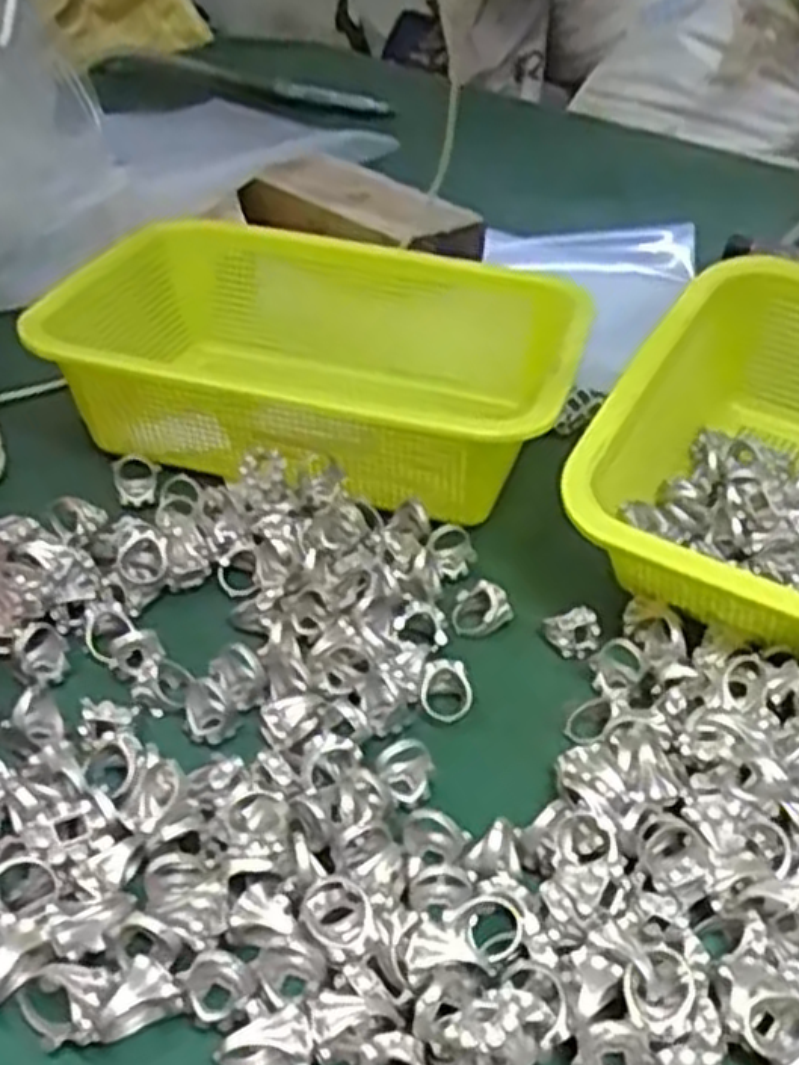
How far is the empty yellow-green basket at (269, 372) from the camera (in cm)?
57.5
